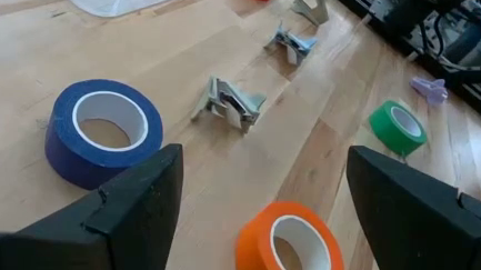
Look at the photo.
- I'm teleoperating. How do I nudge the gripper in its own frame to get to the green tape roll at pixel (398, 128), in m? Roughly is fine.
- 0.17 metres right, 0.10 metres down and 0.26 metres forward
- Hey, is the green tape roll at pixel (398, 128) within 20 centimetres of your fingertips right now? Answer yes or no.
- No
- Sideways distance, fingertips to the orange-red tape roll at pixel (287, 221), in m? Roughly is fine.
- 0.02 metres right
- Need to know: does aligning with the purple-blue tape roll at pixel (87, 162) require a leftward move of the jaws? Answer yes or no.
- Yes
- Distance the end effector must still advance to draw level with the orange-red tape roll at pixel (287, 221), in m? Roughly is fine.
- Roughly 0.09 metres
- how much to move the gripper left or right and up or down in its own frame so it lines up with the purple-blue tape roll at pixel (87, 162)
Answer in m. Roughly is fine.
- 0.09 metres left and 0.04 metres down
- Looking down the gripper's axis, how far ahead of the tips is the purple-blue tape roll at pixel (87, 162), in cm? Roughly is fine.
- Roughly 7 centimetres
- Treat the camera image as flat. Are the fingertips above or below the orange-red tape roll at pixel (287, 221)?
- Above
